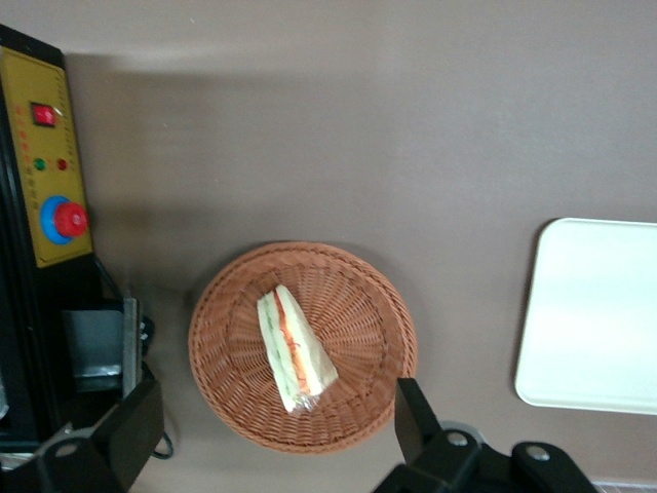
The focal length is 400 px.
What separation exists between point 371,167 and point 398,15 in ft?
0.596

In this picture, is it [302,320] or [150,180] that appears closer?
[302,320]

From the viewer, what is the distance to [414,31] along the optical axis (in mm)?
478

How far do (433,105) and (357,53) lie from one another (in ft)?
0.370

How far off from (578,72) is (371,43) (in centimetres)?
25.3

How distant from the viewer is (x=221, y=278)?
0.497 m

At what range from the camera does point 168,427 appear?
603mm

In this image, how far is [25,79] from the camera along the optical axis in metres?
0.433

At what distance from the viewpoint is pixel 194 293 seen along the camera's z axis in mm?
558

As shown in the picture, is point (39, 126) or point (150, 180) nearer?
point (39, 126)

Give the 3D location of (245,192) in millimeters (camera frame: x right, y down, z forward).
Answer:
(-113, -78, 526)

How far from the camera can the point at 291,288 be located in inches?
20.94

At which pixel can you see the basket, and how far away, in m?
[236, 390], 0.556 m

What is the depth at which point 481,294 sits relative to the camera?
0.538 m

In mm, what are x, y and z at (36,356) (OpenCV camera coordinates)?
(-337, 120, 452)

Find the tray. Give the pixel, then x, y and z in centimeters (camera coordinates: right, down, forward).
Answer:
[591, 317], at (35.2, 8.9, 53.4)

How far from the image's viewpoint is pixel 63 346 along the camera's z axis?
490 millimetres

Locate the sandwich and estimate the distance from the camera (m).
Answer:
(292, 350), 0.467 m

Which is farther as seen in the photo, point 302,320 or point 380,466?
point 380,466

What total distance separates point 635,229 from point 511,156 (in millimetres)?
188
